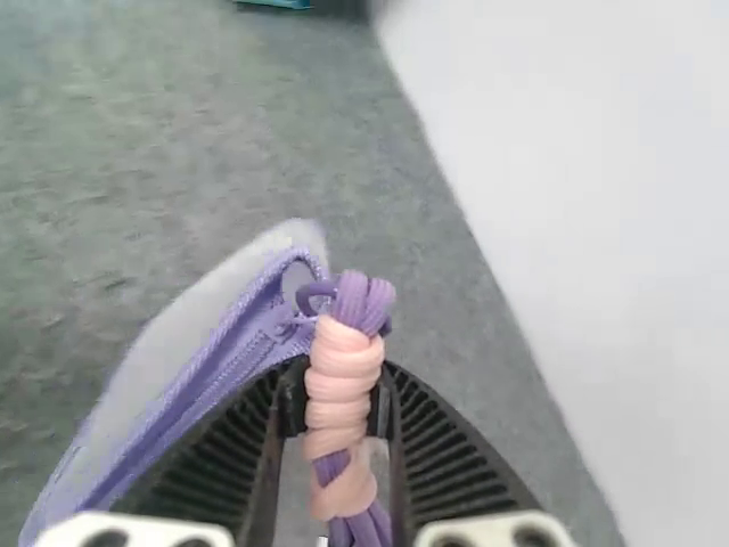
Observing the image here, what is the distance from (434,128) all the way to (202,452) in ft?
1.51

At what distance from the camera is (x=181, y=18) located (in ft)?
1.36

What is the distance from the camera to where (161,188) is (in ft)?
1.19

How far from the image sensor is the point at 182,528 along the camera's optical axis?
0.233 feet

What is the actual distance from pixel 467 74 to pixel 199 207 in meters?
0.26

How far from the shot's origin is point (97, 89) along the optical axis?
1.191ft

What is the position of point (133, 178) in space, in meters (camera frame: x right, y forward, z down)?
(-0.167, 0.357, -0.067)

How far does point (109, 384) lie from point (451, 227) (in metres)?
0.32

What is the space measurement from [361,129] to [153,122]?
180mm

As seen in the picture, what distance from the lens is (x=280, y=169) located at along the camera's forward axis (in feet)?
1.37

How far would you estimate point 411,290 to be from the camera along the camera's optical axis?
0.45 m

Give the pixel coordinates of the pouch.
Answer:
[188,377]

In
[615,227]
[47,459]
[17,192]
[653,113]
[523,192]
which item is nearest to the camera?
[47,459]

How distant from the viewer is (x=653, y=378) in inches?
16.28

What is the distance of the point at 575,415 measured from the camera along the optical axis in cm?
48.0

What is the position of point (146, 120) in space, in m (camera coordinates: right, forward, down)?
(-0.166, 0.374, -0.112)

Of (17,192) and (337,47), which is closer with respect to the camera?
(17,192)

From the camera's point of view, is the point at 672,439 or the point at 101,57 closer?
the point at 101,57
